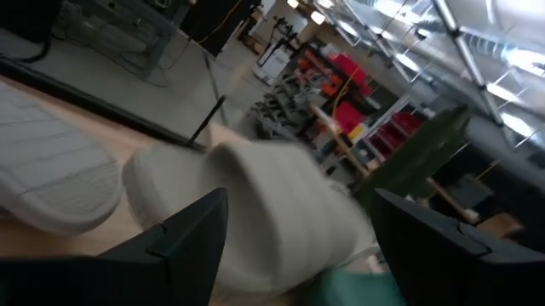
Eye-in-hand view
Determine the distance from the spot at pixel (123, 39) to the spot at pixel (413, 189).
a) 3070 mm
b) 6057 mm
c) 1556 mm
a
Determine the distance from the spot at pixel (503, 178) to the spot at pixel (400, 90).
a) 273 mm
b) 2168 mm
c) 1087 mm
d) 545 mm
b
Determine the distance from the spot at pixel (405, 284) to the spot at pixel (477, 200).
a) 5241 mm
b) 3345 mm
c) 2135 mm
a
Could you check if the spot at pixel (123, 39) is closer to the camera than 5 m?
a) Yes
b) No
a
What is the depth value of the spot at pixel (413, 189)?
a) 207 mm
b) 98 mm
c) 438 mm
c
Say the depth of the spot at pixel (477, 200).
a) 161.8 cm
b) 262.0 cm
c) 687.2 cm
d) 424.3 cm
d
